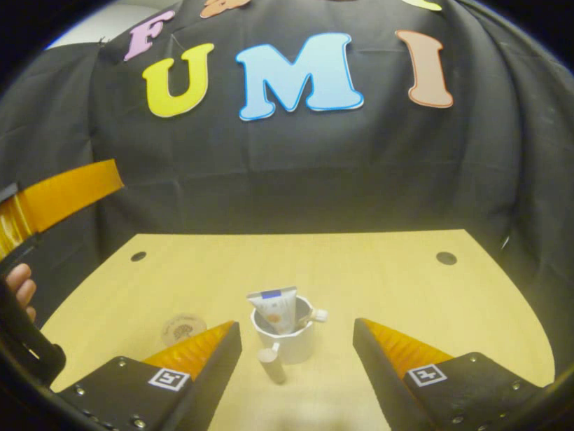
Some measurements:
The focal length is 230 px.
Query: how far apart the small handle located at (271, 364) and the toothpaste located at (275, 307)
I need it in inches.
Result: Approximately 2.7 in.
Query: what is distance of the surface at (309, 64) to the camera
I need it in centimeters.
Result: Roughly 48.3 cm from the viewpoint.
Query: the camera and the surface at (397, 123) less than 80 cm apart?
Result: yes
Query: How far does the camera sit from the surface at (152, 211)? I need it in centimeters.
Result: Close to 79.1 cm.
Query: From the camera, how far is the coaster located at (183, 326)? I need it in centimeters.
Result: Roughly 30.4 cm from the viewpoint.
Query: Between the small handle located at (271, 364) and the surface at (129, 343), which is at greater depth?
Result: The surface at (129, 343) is the farther one.
